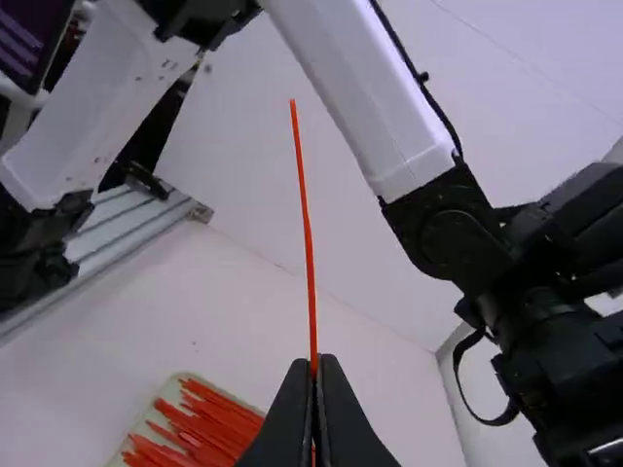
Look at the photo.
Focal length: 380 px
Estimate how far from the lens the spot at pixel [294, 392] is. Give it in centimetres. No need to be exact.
7

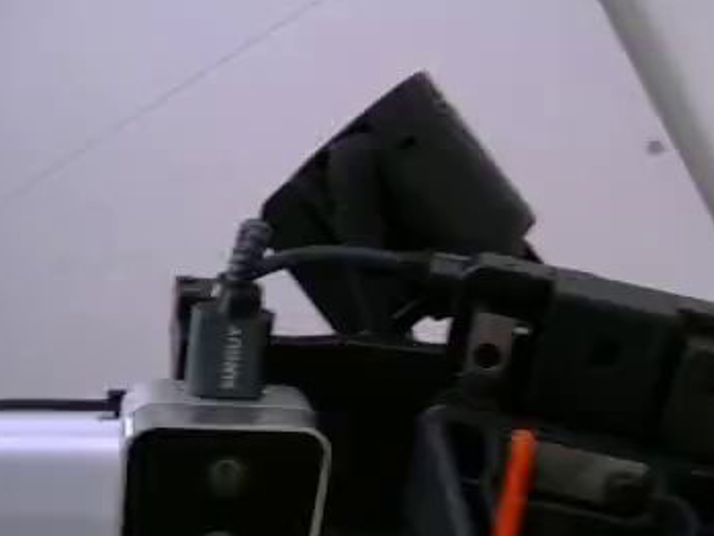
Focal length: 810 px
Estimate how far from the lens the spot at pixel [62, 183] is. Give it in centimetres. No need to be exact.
83

